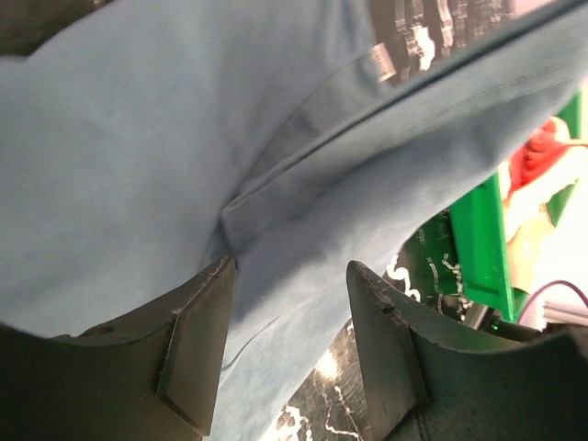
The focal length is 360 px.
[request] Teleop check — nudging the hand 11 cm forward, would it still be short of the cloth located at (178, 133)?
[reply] No.
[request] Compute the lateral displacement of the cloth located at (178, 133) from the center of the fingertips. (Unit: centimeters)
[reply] Left: 5.6 cm.
